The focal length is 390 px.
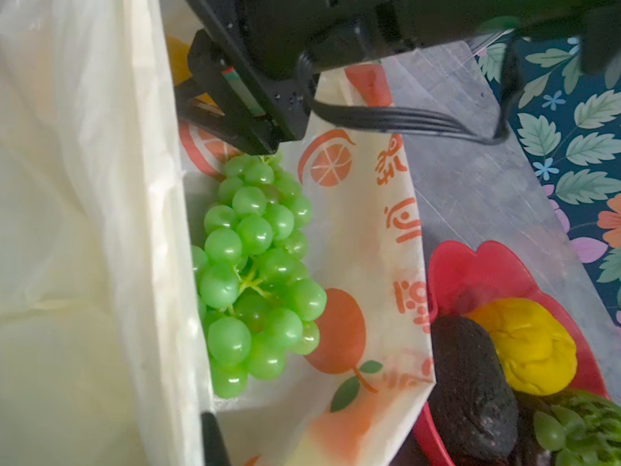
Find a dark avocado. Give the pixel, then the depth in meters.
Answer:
(474, 392), 0.278 meters

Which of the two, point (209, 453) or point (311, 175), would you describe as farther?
point (311, 175)

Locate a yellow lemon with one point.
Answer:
[522, 339]

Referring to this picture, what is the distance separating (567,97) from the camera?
0.74 m

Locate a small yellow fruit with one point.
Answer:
(176, 59)

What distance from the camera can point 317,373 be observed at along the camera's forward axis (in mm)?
214

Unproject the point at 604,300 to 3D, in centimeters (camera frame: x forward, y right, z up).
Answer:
(70.8, 40.2, -8.8)

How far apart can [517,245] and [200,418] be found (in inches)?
21.34

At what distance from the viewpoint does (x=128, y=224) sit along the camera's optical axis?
7.0 cm

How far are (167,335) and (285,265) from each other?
0.13 meters

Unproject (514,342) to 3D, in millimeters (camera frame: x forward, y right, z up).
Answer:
(324, 133, -71)

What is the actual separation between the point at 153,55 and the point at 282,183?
0.15 m

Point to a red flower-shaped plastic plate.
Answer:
[468, 267]

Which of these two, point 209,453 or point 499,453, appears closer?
point 209,453

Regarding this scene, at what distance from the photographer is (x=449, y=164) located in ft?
1.71

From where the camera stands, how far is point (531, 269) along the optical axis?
1.806 feet

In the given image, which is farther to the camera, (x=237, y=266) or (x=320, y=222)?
(x=320, y=222)

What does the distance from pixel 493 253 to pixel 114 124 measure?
35.2cm

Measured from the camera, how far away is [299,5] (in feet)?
0.44

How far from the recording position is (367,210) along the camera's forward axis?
24.0cm

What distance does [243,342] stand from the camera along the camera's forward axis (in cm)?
17.4

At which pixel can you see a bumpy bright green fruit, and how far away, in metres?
(605, 452), 0.328 metres
